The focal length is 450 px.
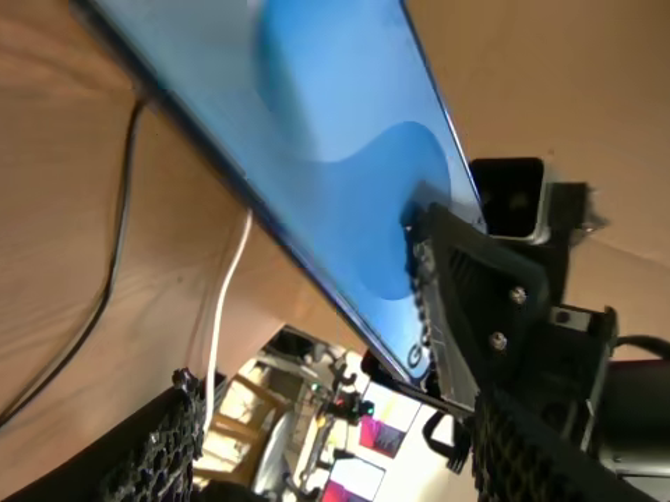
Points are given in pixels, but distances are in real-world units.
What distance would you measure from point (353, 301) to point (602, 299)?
81.6cm

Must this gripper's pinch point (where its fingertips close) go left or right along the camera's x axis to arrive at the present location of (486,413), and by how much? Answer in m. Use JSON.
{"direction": "right", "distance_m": 0.031}

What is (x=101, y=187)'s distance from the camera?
0.312 meters

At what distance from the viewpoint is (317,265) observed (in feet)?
0.374

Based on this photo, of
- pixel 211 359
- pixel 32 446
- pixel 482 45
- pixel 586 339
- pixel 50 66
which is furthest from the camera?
pixel 482 45

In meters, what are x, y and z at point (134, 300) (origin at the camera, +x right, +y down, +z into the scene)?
(-0.177, 0.044, 0.402)

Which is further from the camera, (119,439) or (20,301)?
(20,301)

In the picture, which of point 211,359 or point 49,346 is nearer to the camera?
point 49,346

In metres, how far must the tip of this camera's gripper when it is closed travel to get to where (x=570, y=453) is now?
0.046

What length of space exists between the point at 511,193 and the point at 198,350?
474 mm

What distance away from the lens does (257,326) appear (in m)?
0.805

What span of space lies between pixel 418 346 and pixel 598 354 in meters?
0.074

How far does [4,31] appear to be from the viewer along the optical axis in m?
0.214

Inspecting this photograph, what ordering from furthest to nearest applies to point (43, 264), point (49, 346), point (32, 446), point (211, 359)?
point (211, 359), point (32, 446), point (49, 346), point (43, 264)

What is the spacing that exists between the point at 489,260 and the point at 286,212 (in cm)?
8.8

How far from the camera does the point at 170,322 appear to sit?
1.592 ft

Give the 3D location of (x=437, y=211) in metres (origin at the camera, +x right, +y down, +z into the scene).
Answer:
(0.032, -0.013, 0.143)

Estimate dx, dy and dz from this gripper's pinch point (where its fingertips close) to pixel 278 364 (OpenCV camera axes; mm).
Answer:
(-287, 546, 2219)

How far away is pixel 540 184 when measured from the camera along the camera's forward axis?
21.3cm

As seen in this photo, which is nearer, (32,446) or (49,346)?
(49,346)

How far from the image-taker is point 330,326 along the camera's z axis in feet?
3.284

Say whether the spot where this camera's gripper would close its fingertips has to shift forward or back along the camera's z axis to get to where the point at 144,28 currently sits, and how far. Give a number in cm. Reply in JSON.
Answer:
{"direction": "back", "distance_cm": 2.3}

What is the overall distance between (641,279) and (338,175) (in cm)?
84.0

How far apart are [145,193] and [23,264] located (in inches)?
4.28

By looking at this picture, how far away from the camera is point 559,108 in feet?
2.445

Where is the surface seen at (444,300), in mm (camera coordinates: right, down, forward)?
(35, 16, 145)

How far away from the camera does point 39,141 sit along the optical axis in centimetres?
25.3
